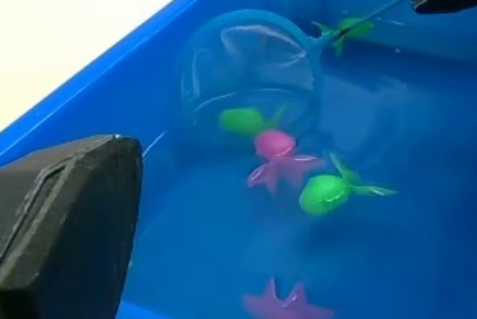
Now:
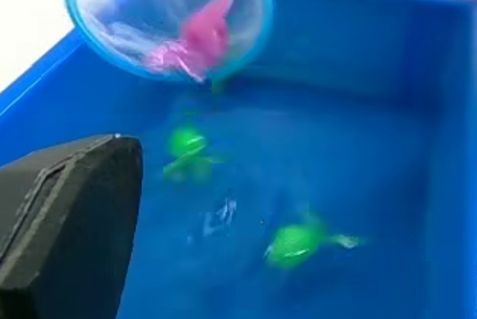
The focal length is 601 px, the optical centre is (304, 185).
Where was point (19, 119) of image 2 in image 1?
[150, 57]
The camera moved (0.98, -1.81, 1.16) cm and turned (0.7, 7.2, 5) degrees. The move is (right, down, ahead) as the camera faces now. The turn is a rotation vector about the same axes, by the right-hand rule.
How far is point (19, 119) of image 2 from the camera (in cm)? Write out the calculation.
In image 1: (150, 57)
Lens distortion: small
Without the rotation = (150, 57) rotated by (-0.7, -7.2, -5) degrees = (56, 77)
Parallax in y = 77 - 119 = -42 px
Pixels from centre = 77 - 185 = -108 px
Depth = (focal length * move down - pixels from centre * move ahead) / parallax = (601 * (-1.81) - (-108) * 1.16) / (-42) = (-1087.81 - (-125.28)) / (-42) = -962.53 / (-42) = 22.9 cm
